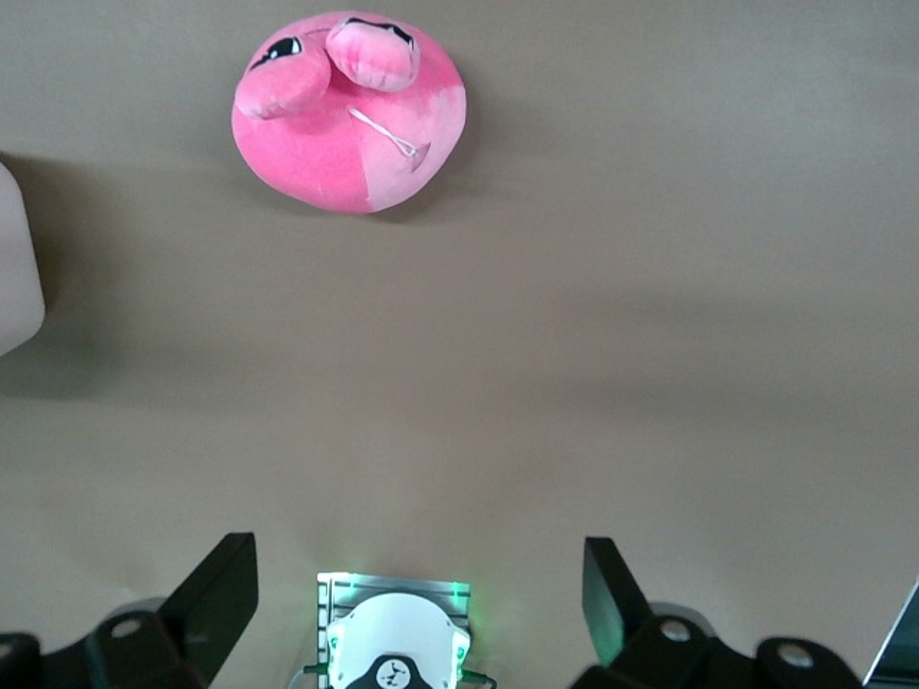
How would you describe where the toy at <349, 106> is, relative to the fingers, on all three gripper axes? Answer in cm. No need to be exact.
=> left: 6, then up: 19, then forward: 23
